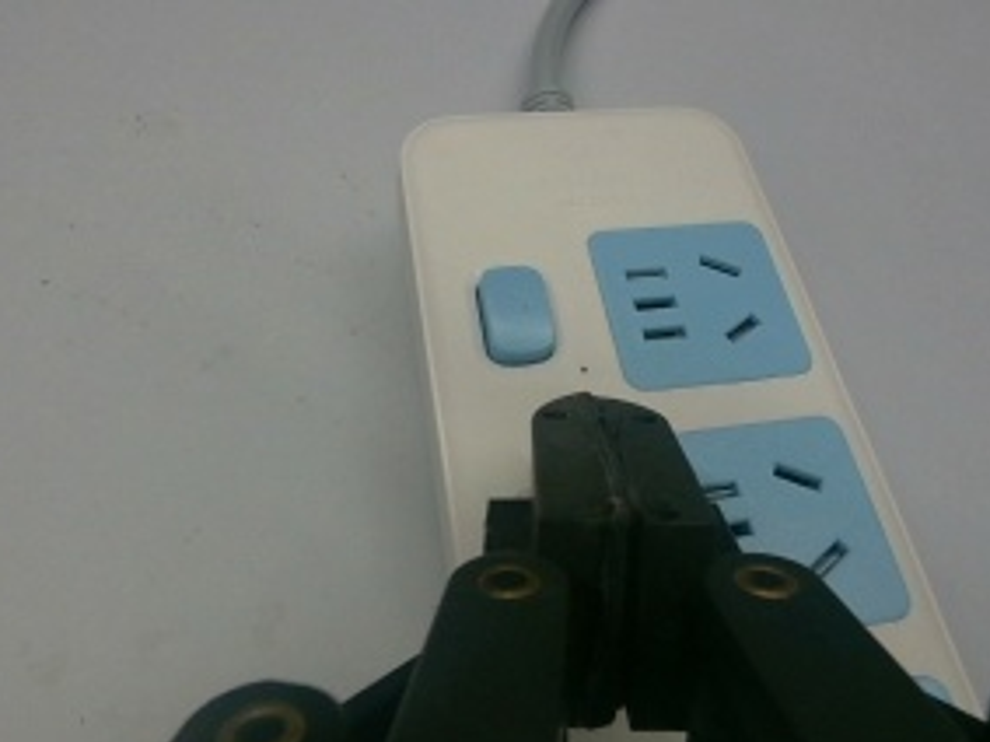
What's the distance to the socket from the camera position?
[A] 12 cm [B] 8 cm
A
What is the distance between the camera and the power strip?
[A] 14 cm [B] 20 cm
A
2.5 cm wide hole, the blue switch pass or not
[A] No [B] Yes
B
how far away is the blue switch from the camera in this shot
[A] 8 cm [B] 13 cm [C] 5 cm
B
